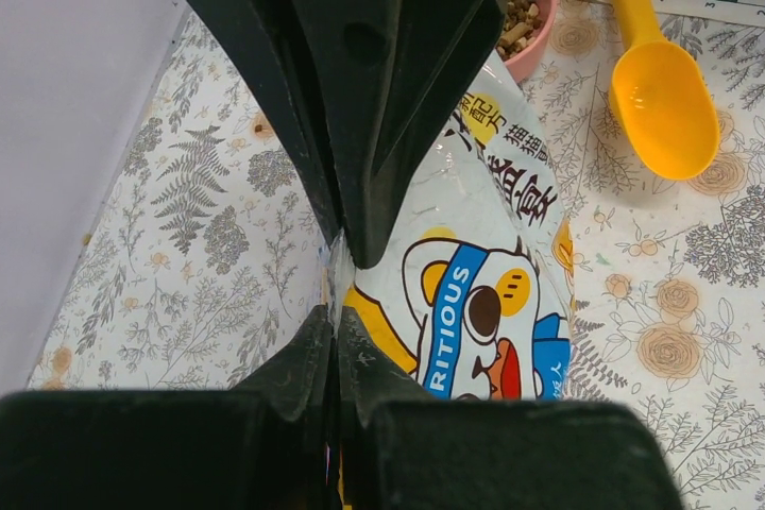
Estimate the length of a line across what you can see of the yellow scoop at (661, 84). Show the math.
Real size ≈ 6.9 cm
Opposite edges: (612, 109), (697, 67)
Apparent size = √((697 - 612)² + (109 - 67)²) = 95 px
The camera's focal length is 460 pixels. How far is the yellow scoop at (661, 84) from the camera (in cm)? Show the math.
Depth = focal length × real size / apparent size = 460 × 6.9 / 95 = 33.4 cm
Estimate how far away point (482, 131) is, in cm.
21.7
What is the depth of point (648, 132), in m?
0.35
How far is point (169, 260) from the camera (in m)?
0.50
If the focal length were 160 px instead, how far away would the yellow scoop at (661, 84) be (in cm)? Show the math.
Depth = focal length × real size / apparent size = 160 × 6.9 / 95 = 11.6 cm
